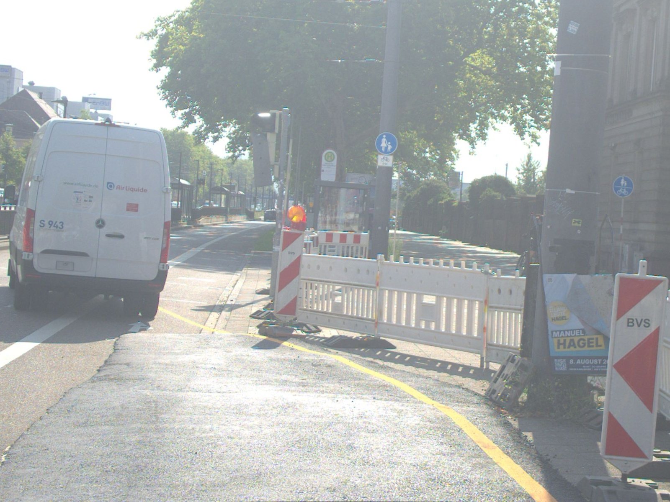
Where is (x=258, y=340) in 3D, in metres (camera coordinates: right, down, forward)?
(-0.92, 1.07, 17.34)

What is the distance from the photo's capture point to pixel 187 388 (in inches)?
495

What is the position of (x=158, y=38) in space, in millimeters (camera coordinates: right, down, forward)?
(-7533, -9016, 61222)

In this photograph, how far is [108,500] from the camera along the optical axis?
783 centimetres

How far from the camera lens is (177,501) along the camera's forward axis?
770 cm

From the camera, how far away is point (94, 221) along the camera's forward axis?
18.5 meters

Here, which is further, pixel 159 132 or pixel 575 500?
pixel 159 132

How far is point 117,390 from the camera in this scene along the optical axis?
41.5 ft

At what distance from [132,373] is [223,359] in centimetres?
136

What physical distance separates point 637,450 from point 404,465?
143cm

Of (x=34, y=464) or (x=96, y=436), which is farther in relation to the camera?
(x=96, y=436)

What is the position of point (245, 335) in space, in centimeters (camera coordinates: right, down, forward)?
(-116, 109, 1851)

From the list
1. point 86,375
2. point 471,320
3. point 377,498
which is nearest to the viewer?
point 377,498

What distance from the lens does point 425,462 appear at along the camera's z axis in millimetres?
8870

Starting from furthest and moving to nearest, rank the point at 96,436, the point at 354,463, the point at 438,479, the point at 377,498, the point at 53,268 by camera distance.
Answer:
the point at 53,268, the point at 96,436, the point at 354,463, the point at 438,479, the point at 377,498

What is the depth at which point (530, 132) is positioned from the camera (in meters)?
65.4

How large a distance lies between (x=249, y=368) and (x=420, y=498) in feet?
21.1

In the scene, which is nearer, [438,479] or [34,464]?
[438,479]

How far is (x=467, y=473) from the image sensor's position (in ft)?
27.9

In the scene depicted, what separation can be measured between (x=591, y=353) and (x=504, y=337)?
3.74 m

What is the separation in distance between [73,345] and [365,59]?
3952 centimetres

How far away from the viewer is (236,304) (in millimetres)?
24641

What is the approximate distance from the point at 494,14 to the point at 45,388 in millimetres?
45138
